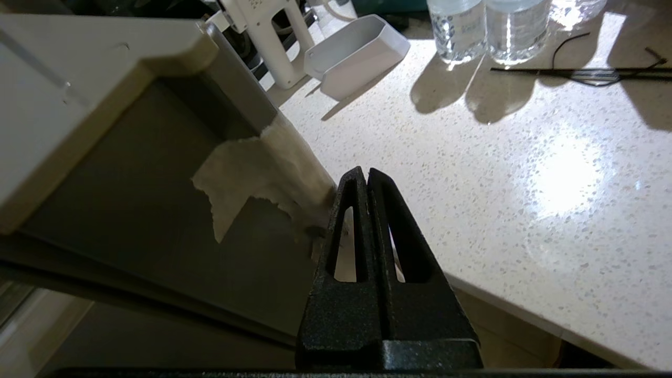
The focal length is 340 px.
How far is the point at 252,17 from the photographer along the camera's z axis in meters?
0.502

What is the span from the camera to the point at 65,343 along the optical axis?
55.3 cm

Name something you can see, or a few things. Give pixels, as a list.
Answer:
- speckled counter (473, 172)
- open fridge door (105, 172)
